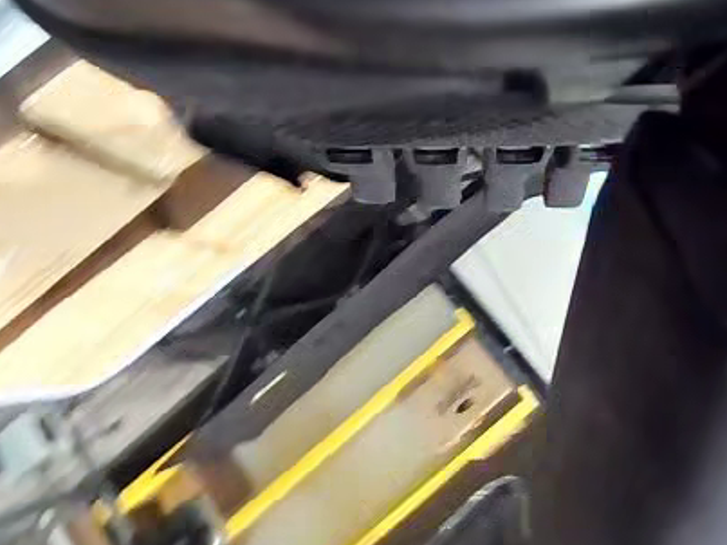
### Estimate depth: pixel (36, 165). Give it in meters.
0.405 meters

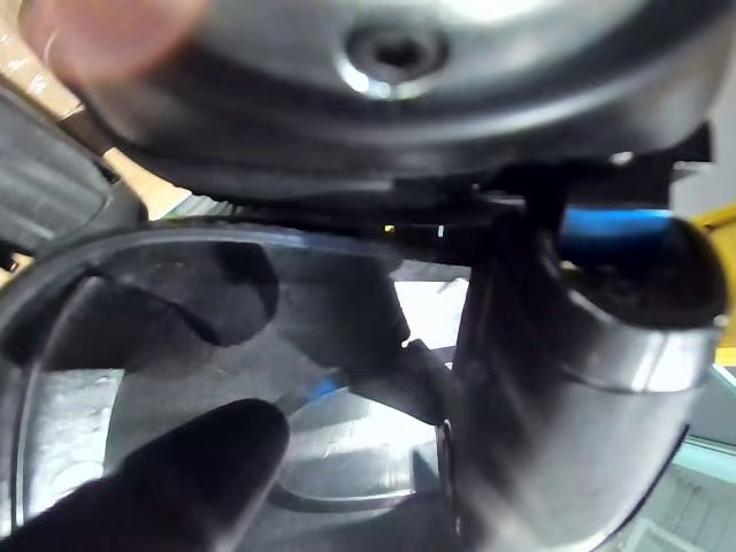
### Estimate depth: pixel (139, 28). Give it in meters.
0.038 meters

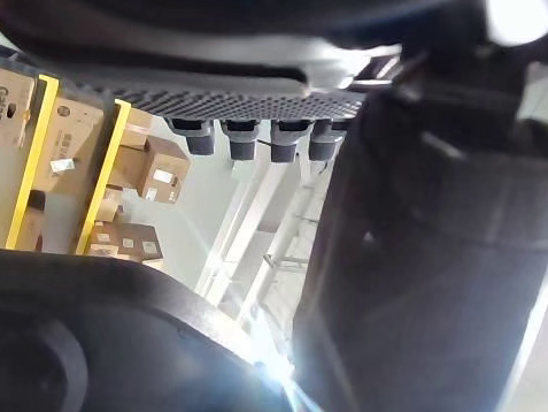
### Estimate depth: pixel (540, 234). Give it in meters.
0.042 meters

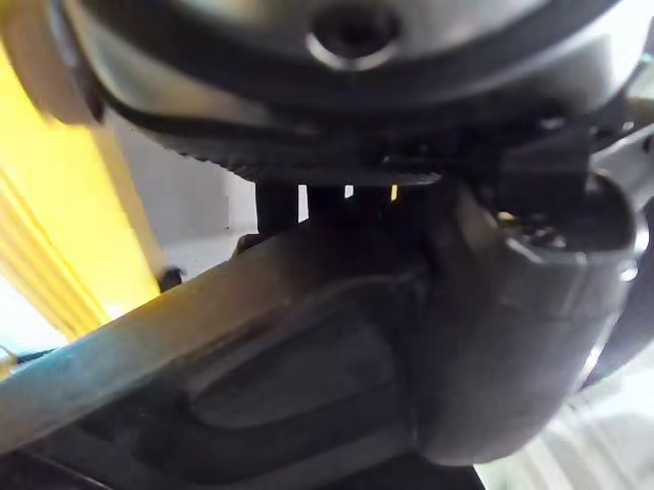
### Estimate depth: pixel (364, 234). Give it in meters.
0.085 meters

